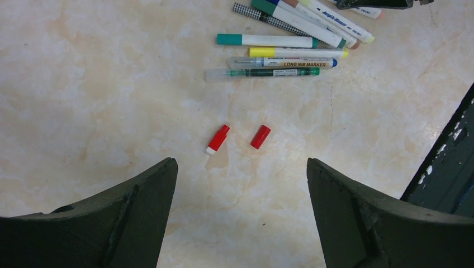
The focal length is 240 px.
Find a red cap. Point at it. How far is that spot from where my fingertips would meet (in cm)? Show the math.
Where the fingertips would meet: at (240, 165), depth ~ 14.9 cm
Red cap: at (264, 131), depth ~ 30.2 cm
Forward = object depth - fingertip depth = 30.2 - 14.9 = 15.3 cm
Right of the fingertips ~ 2.9 cm
Down from the fingertips ~ -2.2 cm
Total distance = sqrt(forward**2 + right**2 + down**2) = sqrt(15.3**2 + 2.9**2 + (-2.2)**2) = 15.7 cm
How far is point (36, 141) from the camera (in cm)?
29.9
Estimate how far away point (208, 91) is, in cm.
30.4
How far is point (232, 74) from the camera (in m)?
0.295
